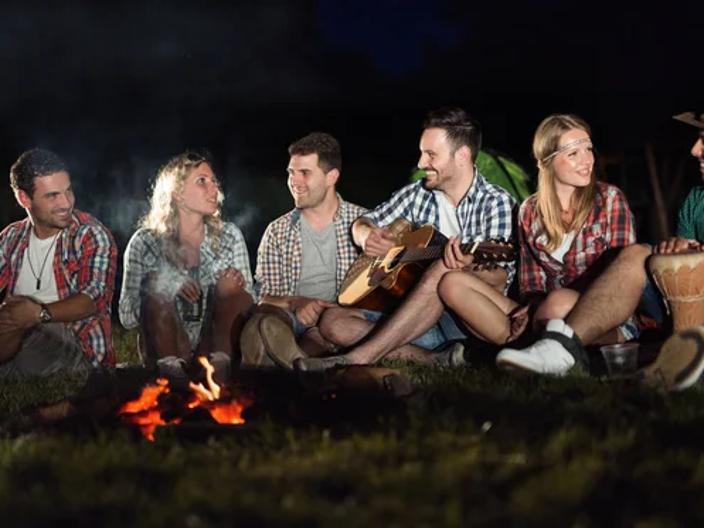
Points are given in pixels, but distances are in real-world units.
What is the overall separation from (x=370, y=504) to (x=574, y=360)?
2.33 m

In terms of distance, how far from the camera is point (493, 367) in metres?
6.25

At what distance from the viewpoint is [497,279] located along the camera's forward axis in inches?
262

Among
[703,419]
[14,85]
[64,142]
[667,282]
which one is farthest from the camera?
[14,85]

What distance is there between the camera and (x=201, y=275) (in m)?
7.27

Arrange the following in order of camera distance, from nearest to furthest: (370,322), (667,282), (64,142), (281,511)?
(281,511) → (667,282) → (370,322) → (64,142)

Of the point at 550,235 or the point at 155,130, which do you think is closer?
the point at 550,235

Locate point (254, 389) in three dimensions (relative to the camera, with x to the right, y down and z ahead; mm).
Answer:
(-461, 595, 5130)

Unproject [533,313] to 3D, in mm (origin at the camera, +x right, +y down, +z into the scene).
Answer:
(1038, 284, 6208)

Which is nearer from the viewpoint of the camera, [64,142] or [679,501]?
[679,501]

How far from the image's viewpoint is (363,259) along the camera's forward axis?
727 centimetres

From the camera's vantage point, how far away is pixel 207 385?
5055 mm

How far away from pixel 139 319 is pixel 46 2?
17.9 feet

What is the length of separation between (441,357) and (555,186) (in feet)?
4.22

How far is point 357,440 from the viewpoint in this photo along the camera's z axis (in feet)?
13.6

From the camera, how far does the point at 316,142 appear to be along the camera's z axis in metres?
7.48

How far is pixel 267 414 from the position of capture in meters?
4.61

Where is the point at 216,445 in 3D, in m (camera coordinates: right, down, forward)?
(-0.53, 0.70, 4.22)

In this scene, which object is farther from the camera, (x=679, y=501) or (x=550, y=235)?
(x=550, y=235)

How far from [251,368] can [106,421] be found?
6.11 feet

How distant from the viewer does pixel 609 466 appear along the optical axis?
3.70 meters

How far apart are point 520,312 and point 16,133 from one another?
8.21 m

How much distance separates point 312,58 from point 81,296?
748 cm
